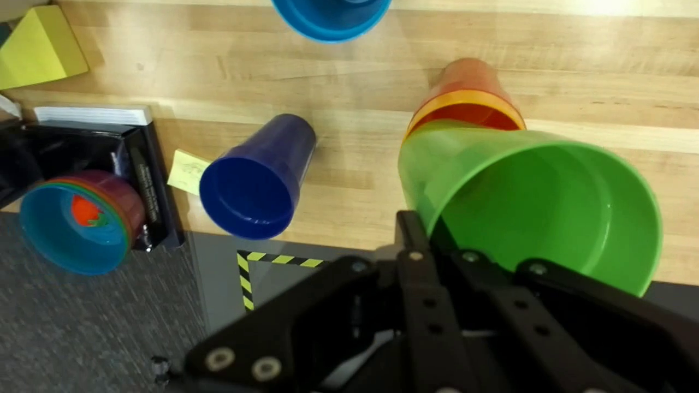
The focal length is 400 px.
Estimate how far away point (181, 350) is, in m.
2.355
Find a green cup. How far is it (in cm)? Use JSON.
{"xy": [551, 202], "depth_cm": 21.0}
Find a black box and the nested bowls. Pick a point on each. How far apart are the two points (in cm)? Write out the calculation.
Black box: pixel (82, 148), depth ≈ 47.6 cm
Nested bowls: pixel (128, 196), depth ≈ 47.0 cm
Offset in the image plane ≈ 8.2 cm
Depth offset = 47.6 - 47.0 = 0.6 cm
Straight-line distance = √(offset in the image plane² + depth offset²) = √(8.2² + 0.6²) = 8.2 cm
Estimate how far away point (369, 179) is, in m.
0.502
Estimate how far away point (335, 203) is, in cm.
52.7
